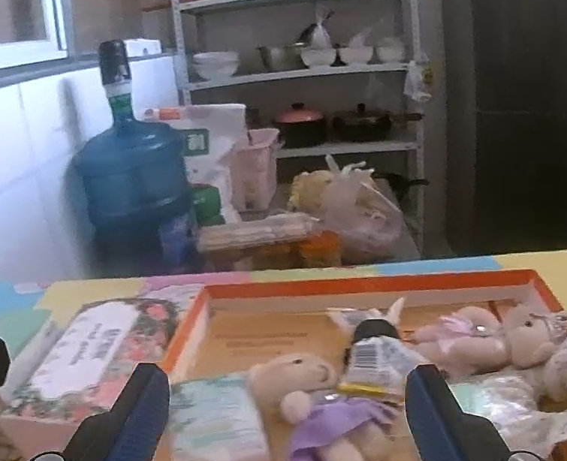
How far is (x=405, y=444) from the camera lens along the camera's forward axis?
25.1 centimetres

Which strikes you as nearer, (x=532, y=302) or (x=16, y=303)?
(x=532, y=302)

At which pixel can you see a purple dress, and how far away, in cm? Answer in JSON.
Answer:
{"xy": [326, 414], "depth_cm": 23.8}

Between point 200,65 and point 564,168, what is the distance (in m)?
1.61

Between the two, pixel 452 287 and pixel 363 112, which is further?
pixel 363 112

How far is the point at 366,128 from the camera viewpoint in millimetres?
1957

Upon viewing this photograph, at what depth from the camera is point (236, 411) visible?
26.1 centimetres

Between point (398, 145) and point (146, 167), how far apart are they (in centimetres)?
123.6

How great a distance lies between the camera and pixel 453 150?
2016 millimetres

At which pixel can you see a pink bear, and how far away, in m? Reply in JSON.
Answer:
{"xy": [457, 333], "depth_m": 0.296}

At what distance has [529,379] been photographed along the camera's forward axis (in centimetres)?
26.0

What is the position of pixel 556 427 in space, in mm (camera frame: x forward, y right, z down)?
(212, 154, 110)

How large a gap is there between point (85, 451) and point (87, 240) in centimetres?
107.1

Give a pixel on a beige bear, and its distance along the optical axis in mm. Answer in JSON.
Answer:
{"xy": [534, 337], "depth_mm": 271}

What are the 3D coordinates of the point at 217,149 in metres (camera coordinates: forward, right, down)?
(1.348, -0.195, -0.239)

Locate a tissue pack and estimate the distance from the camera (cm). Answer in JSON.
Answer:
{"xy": [217, 426], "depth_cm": 24.9}

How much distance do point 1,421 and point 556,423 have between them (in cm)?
33.3

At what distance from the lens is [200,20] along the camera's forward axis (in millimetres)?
2057

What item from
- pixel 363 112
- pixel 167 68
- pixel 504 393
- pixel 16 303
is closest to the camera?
pixel 504 393

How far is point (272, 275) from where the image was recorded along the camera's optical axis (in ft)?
1.61

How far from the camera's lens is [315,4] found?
200.1cm
